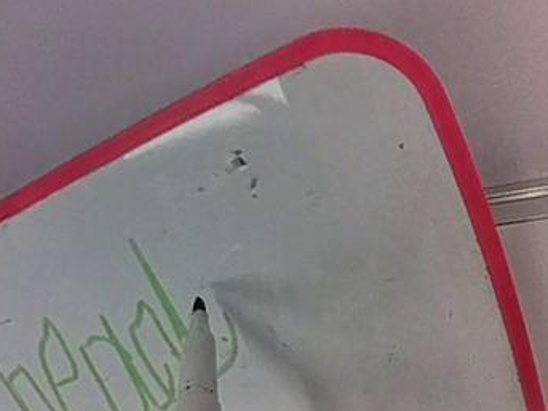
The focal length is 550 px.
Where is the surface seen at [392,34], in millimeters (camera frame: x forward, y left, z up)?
(370, -85, 119)

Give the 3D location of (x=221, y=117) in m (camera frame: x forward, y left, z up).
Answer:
(0.130, 0.012, 0.021)

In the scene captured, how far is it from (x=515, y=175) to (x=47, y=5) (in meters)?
0.416

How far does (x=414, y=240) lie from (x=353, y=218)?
17 millimetres

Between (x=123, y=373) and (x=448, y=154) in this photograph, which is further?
(x=123, y=373)

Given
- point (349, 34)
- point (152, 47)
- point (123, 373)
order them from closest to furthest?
point (349, 34) → point (123, 373) → point (152, 47)

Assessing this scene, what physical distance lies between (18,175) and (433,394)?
57.9cm

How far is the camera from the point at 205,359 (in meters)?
0.121

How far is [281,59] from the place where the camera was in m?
0.125

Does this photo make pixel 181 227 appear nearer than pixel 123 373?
Yes

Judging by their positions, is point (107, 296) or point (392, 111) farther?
point (107, 296)

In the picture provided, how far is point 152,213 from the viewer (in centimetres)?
14.2

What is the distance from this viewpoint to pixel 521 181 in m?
0.438

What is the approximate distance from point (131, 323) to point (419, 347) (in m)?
0.083

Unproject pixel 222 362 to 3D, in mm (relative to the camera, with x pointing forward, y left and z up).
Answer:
(156, 14, -46)

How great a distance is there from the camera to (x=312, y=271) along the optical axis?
5.63 inches

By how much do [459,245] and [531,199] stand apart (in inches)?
12.90

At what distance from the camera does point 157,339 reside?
0.157 m

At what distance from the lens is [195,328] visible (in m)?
0.130

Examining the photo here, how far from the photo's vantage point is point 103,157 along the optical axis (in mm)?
138

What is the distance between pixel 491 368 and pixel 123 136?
0.397ft

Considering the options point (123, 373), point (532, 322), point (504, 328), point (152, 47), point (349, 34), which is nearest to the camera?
point (349, 34)

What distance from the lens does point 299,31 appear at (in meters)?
0.388
